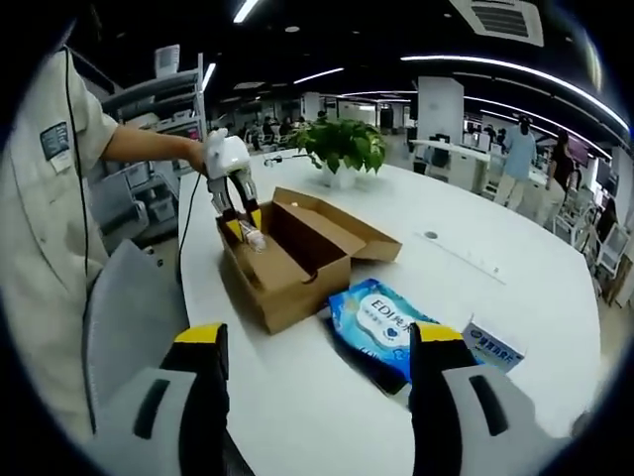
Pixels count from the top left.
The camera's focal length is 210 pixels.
Q: Compared with the potted plant located at x=342, y=149, is the spot at x=264, y=188 closer to the camera?
A: no
Q: how much deeper in the frame is the spot at x=343, y=144 than the spot at x=302, y=334
Roughly is fine. Reply in plain English.
A: Around 42cm deeper.
Q: Give me the range from the camera to the spot at x=310, y=111. Roughly is fine. Reply in plain English.
A: It's roughly 575cm from the lens.
Q: How do the spot at x=451, y=88 and the spot at x=332, y=295 compare, which is closer to the camera? Reply in plain English.
A: The spot at x=332, y=295 is closer to the camera.
